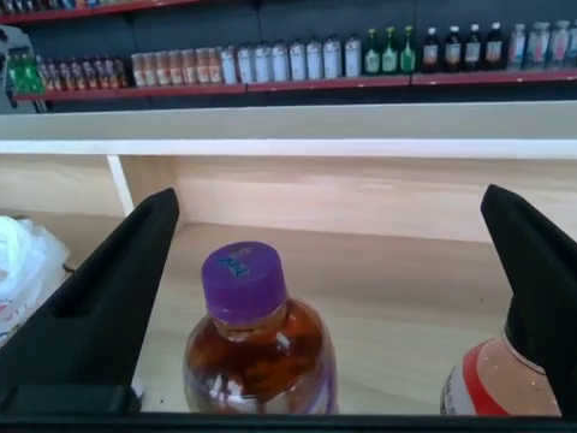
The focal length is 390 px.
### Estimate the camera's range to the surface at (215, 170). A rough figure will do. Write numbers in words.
Two feet.

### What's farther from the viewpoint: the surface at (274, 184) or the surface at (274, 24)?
The surface at (274, 24).

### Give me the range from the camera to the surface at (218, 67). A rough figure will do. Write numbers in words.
Seven feet.

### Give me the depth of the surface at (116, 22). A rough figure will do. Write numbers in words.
Seven feet.

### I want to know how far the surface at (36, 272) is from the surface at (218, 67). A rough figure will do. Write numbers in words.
Six feet.

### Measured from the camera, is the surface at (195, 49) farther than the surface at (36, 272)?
Yes.

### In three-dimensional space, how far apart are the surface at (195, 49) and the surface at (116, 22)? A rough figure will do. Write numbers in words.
Two feet.

